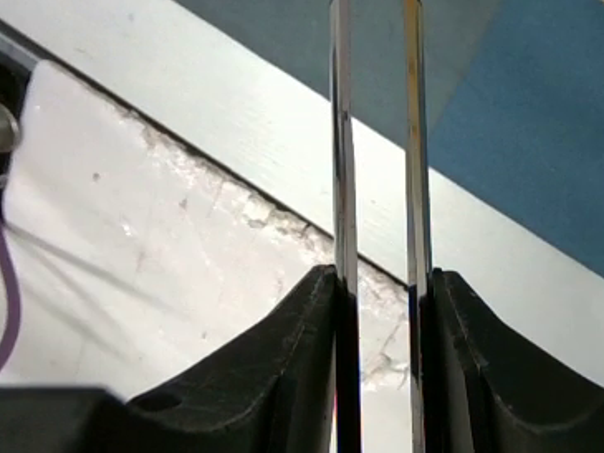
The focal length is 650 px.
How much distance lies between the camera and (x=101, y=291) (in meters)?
0.403

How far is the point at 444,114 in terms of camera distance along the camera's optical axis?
0.884 feet

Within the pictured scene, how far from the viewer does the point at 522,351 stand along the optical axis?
9.1 centimetres

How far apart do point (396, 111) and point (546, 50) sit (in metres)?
0.069

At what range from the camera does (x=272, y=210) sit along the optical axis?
0.331m

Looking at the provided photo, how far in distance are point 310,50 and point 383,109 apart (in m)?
0.042

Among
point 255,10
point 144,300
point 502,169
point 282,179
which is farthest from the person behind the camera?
point 144,300

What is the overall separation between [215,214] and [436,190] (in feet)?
0.391

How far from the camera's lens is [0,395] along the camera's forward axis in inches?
1.45

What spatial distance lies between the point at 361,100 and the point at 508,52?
0.222 feet

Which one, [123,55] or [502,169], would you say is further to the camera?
[123,55]

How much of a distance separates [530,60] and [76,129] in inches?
9.44

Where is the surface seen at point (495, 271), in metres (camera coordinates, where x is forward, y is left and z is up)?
(0.288, -0.088, -0.021)

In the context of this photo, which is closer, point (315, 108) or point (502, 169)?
point (502, 169)

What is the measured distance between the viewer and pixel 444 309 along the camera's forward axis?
0.115 m

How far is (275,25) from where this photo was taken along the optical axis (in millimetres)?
287

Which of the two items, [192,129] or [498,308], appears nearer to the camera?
[498,308]

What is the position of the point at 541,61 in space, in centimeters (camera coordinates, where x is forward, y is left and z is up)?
(24.3, -9.4, 6.5)

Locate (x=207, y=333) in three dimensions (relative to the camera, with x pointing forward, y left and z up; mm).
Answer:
(379, 52, -59)

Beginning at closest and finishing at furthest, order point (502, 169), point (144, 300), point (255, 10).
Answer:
point (502, 169), point (255, 10), point (144, 300)

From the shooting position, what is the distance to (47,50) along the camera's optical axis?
354mm

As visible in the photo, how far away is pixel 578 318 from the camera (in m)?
0.279

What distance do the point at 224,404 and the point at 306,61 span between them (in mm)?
232
